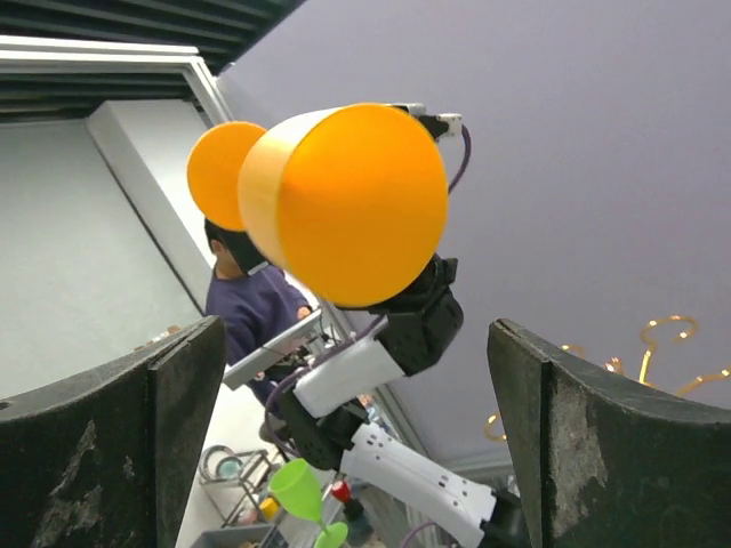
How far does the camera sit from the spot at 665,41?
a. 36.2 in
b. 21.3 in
b.
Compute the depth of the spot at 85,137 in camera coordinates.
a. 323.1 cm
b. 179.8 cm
a.
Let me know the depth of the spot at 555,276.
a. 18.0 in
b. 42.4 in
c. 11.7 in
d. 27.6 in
d.
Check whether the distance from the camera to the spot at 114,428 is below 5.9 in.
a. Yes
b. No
a.
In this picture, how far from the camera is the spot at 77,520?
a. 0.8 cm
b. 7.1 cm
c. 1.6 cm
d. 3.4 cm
b.
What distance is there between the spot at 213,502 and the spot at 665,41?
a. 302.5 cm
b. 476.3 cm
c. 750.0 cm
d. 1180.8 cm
a.
